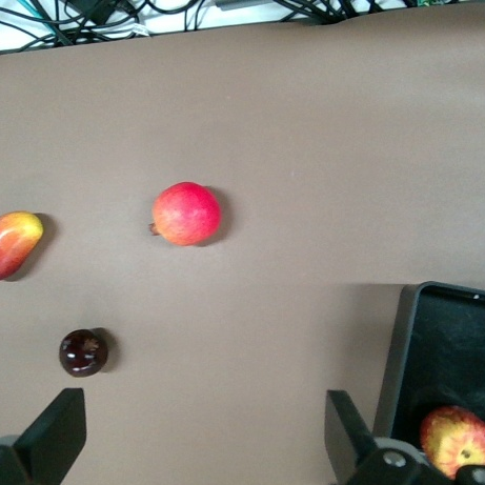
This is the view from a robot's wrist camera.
The horizontal offset in the image from the tool tip to the small dark round fruit is 17.4 cm to the left.
The remaining forward travel before the fingers are even with the small dark round fruit is 33.7 cm.
